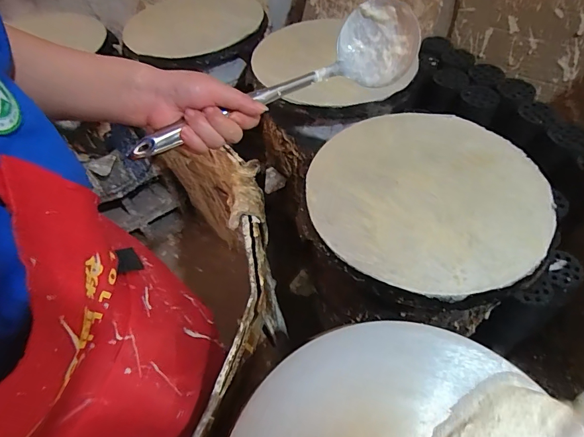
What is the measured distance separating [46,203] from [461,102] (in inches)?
40.70

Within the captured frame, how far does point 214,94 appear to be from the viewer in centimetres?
37.5

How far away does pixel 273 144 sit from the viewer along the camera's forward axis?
98.5 centimetres

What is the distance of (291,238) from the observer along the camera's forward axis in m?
1.270

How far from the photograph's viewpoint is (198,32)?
1.232 m

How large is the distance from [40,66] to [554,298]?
3.408 ft

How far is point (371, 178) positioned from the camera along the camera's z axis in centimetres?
64.7

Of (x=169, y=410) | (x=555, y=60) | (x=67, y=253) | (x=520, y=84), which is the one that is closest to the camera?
(x=67, y=253)

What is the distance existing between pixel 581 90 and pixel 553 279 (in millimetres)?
846

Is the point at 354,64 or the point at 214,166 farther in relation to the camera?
the point at 214,166

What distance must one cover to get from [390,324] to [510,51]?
134.7 centimetres

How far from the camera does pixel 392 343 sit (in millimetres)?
466

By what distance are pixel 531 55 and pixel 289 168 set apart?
1.042m

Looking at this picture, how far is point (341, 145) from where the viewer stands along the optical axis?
697 millimetres

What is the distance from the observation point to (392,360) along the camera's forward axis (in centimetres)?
45.2

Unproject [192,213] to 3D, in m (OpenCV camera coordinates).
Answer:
(-0.426, -0.021, 1.659)

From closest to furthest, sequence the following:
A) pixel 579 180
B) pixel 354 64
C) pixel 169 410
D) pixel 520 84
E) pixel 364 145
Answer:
pixel 354 64, pixel 169 410, pixel 364 145, pixel 579 180, pixel 520 84

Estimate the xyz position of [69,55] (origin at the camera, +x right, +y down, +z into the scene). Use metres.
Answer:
(-0.209, -0.153, 0.365)

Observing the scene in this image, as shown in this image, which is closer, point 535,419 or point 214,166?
point 535,419

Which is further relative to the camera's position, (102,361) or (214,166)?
(214,166)

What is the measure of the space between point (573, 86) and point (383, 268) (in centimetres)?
130.5

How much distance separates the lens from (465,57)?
1.146 meters

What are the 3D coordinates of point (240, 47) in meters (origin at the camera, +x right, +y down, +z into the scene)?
(-0.135, -0.453, 1.016)
